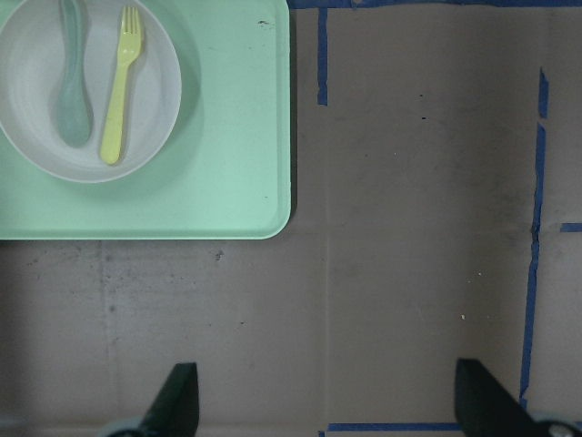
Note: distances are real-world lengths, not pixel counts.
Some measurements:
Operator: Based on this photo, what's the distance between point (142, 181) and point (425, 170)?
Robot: roughly 30.9 cm
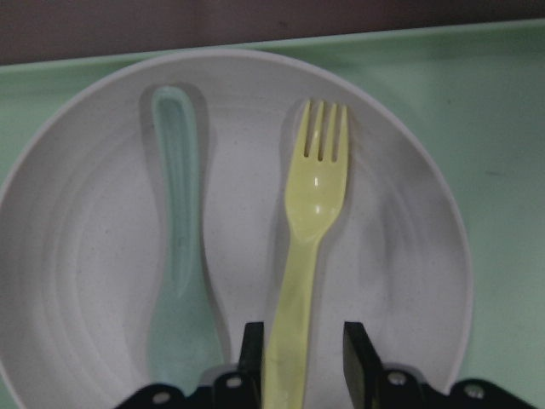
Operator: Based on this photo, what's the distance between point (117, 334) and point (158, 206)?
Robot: roughly 6.4 cm
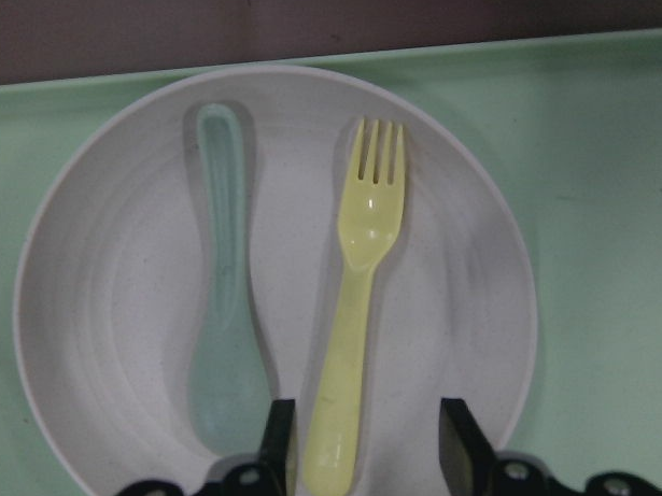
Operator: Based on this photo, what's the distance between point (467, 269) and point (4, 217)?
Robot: roughly 19.4 cm
